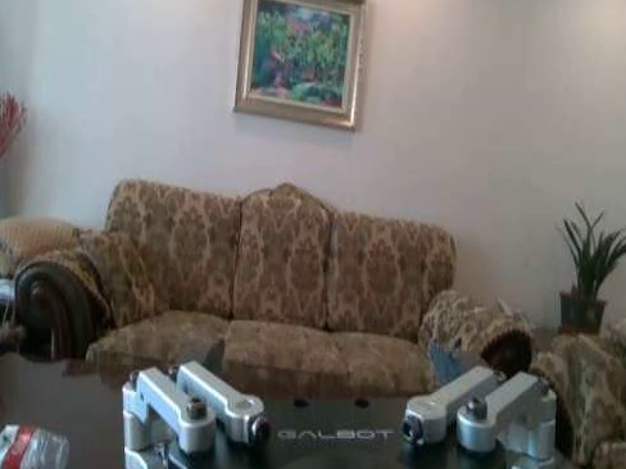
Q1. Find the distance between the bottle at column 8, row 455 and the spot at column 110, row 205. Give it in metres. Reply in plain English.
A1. In the real scene, the bottle at column 8, row 455 and the spot at column 110, row 205 are separated by 1.78 metres, point to point.

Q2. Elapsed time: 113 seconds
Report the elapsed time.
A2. 113 seconds

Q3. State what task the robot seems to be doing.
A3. No clear task is visible; the gripper is open and holding nothing.

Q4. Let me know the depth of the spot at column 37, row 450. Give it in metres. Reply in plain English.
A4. In camera coordinates, the spot at column 37, row 450 has a depth of 0.82 metres.

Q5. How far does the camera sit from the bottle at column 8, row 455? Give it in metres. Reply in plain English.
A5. From where the picture was taken, the bottle at column 8, row 455 is about 0.79 metres away.

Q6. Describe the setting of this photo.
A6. It is a living room with patterned seating and a dark tabletop in front.

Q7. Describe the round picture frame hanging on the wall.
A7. The frame is rectangular, and gold-coloured.

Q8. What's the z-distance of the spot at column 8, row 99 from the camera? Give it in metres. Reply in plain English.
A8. The distance from the camera to the spot at column 8, row 99 is 2.51 metres.

